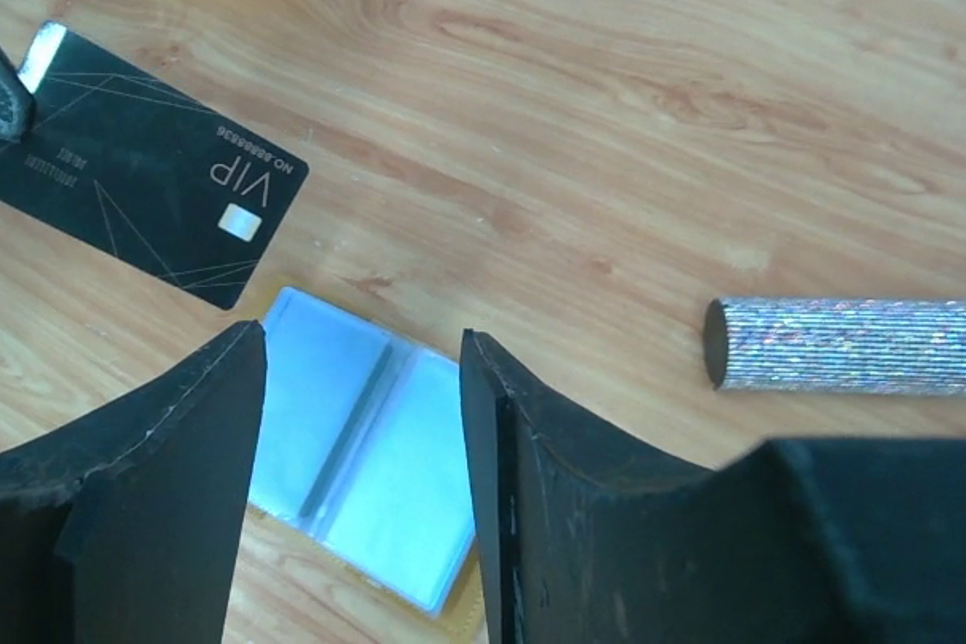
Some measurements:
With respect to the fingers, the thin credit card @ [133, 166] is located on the left.
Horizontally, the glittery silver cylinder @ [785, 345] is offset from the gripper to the right.
